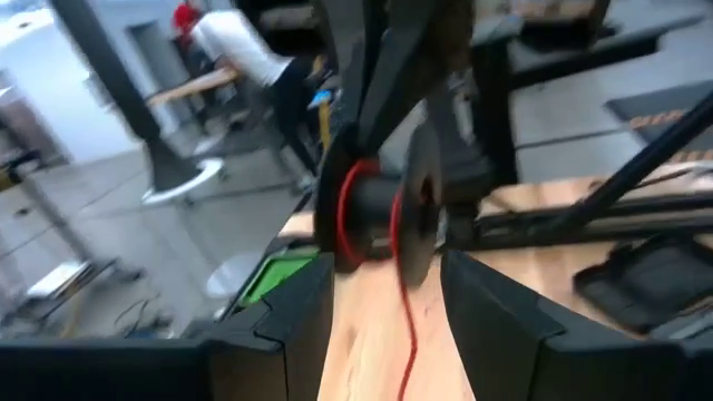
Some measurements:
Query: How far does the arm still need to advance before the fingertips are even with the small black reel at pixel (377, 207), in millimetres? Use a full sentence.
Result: The approach depth from the fingertips to the small black reel at pixel (377, 207) is about 29 mm.
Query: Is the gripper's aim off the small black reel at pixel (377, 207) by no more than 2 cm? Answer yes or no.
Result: yes
